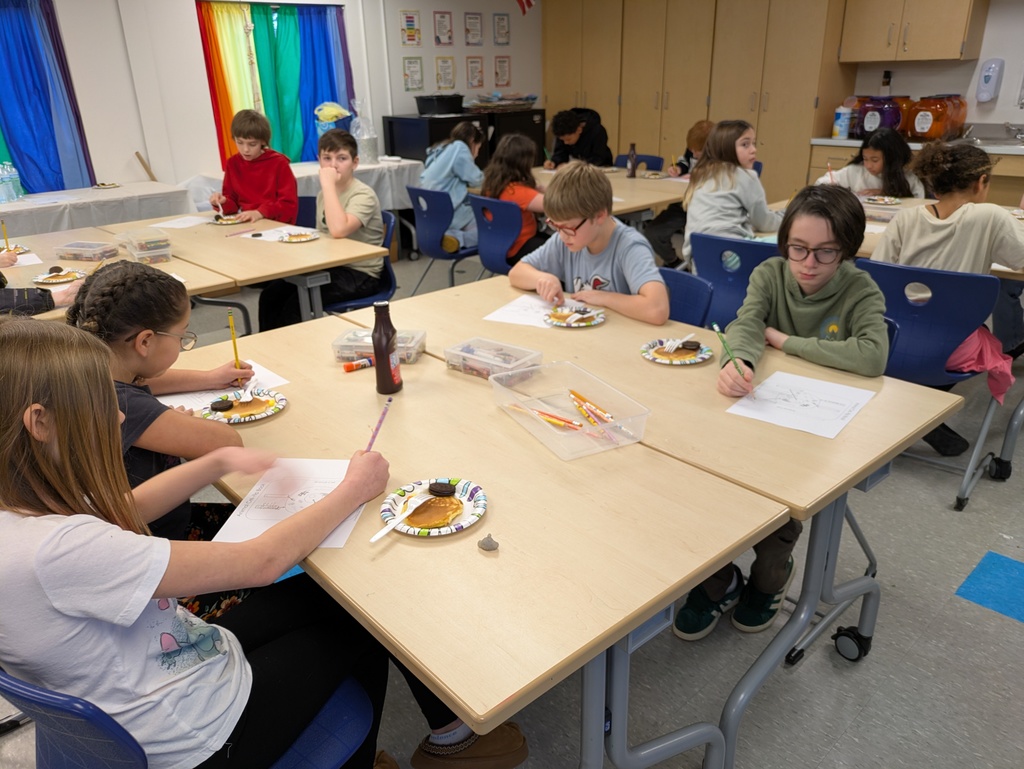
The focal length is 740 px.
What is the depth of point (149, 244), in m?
2.70
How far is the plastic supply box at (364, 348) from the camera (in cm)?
184.1
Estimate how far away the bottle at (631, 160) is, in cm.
478.9
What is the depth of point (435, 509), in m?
1.20
